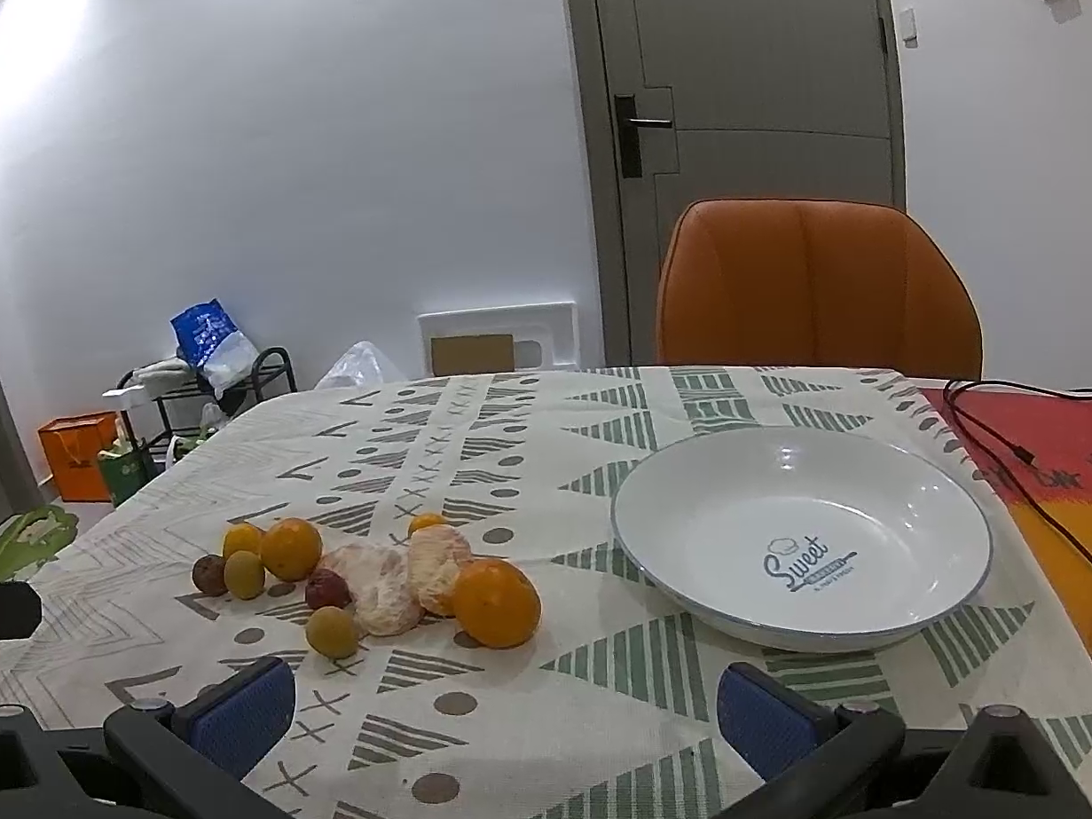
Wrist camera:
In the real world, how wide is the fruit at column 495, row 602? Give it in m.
Somewhere near 0.045 m.
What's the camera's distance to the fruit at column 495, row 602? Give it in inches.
11.9 in.
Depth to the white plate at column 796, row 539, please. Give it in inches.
13.7 in or so.
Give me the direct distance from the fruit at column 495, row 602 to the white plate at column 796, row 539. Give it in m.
Straight line: 0.177 m.
